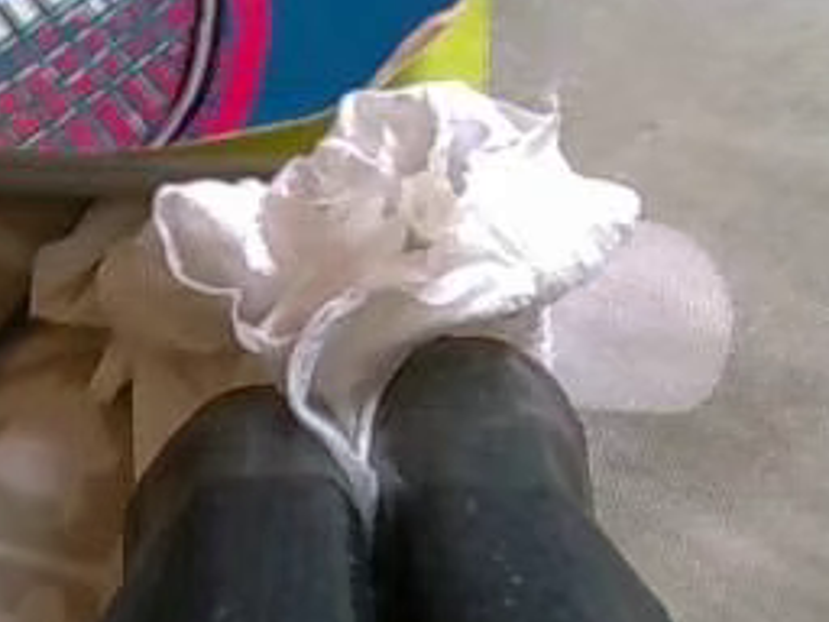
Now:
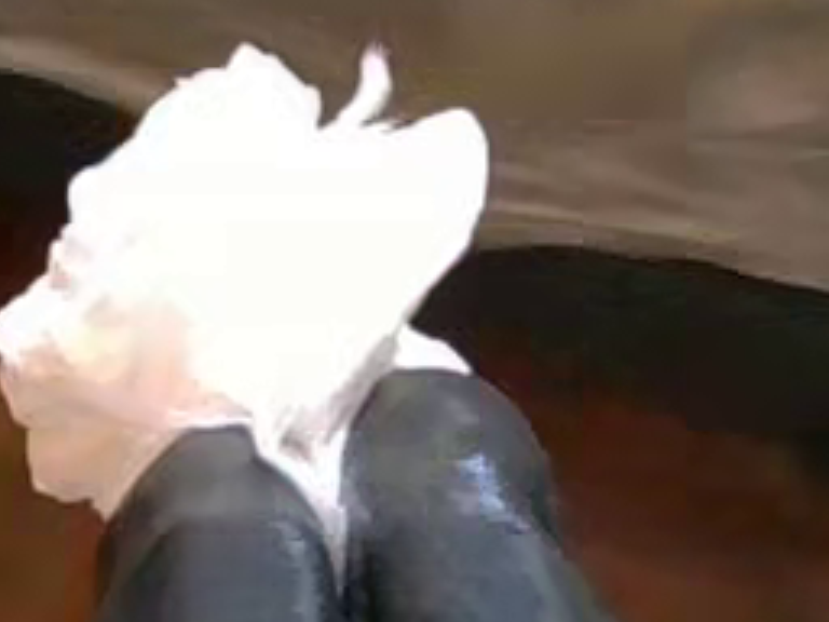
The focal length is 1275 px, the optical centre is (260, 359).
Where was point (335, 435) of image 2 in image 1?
moved
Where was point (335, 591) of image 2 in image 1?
on the gripper
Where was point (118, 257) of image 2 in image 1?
moved
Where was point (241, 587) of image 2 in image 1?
on the gripper
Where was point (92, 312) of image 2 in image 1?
moved
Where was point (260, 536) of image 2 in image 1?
on the gripper
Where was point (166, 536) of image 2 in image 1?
on the gripper
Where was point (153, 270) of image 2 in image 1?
moved
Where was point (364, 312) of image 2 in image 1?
moved
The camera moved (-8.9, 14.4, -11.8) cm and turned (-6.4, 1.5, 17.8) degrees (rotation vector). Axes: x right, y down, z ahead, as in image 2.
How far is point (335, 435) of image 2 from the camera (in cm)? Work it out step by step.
Same point in image 1: it moved, so can't triangulate
Depth by eye ≈ 8.6 cm
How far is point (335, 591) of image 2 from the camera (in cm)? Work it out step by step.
Same point in image 1: it moves with the camera, so can't triangulate
Depth by eye ≈ 6.8 cm
